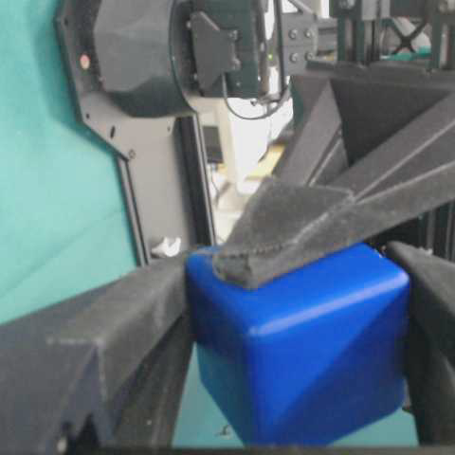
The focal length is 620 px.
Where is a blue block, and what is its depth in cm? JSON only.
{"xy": [303, 351], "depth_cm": 12.2}
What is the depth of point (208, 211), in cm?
74.1
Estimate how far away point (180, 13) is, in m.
0.508
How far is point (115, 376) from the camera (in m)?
0.095
